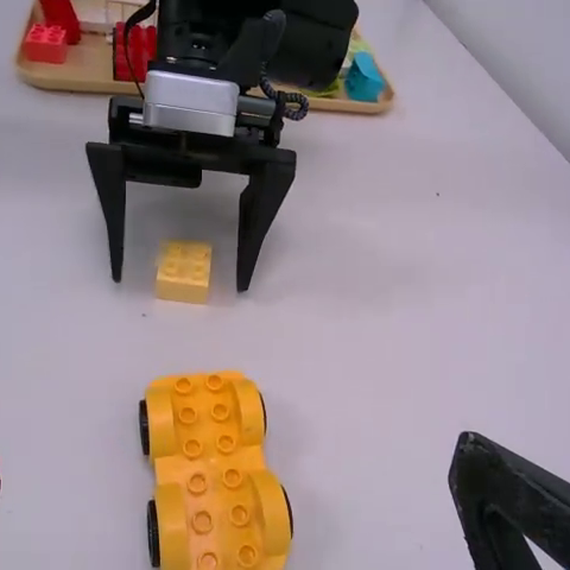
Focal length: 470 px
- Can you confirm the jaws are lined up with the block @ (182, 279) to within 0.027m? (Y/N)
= N
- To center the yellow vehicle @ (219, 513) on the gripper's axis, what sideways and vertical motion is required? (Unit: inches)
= left 0.1 / down 4.1
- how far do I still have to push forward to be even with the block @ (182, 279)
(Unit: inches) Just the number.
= 7.6
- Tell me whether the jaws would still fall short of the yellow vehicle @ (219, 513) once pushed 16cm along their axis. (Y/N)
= N
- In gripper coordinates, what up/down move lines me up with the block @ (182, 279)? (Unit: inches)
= down 1.9
